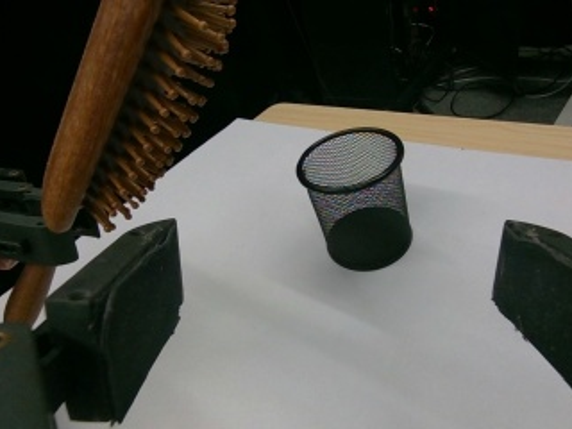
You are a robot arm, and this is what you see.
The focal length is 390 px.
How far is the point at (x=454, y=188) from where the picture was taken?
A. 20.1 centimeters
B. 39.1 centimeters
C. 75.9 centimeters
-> B. 39.1 centimeters
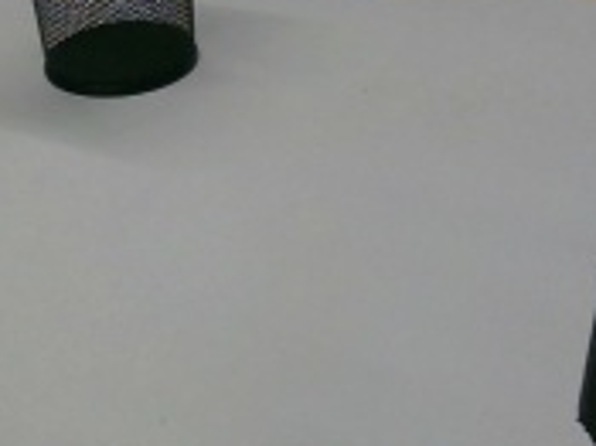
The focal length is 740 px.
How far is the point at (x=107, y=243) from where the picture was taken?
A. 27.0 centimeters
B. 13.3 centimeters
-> A. 27.0 centimeters
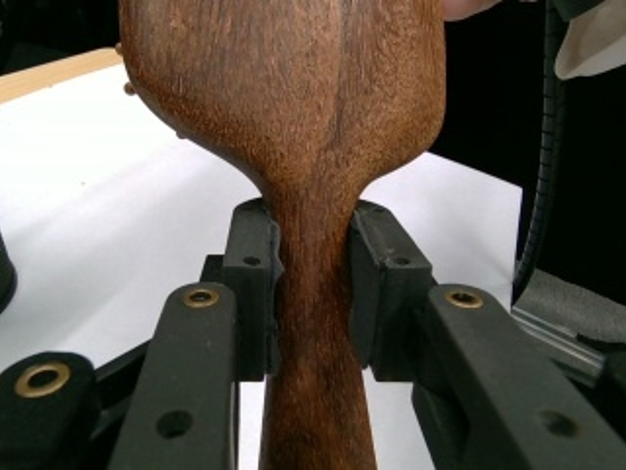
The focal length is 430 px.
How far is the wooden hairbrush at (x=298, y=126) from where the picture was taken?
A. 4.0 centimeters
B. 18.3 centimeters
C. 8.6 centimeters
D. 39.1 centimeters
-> C. 8.6 centimeters
